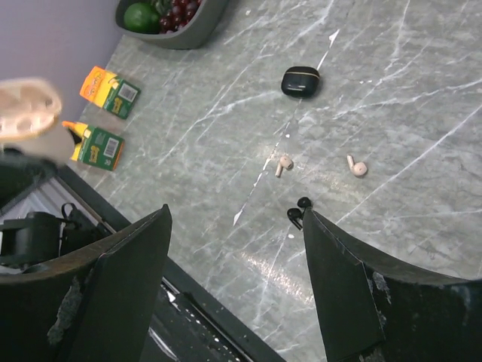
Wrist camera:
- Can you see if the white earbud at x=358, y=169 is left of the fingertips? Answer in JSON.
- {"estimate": false}
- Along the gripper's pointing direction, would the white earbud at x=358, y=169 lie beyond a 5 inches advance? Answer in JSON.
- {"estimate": true}
